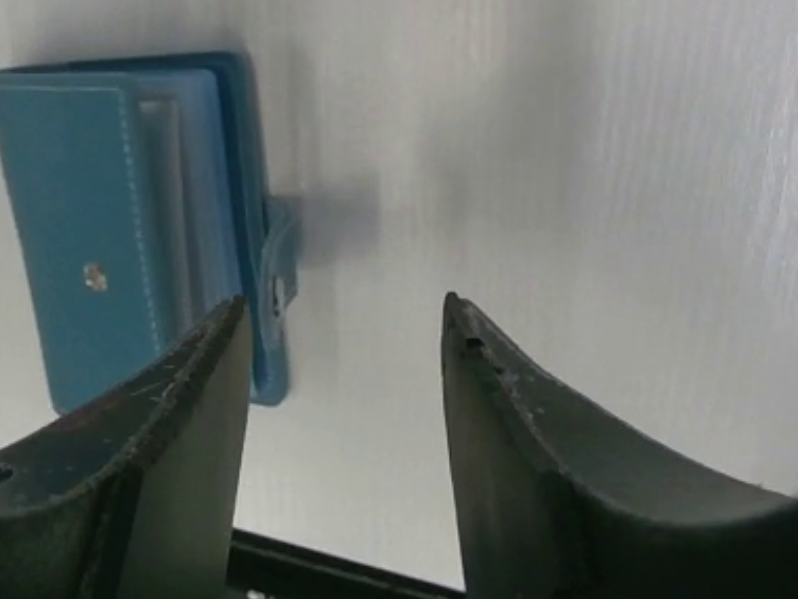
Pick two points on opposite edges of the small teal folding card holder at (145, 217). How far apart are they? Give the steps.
True size: about 7.0 cm
Edge pixels: (24, 261), (283, 206)
Size in the image = sqrt((283 - 24)^2 + (261 - 206)^2) = 265 px
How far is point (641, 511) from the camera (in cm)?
5.8
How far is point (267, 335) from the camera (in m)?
0.23
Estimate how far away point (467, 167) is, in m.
0.21
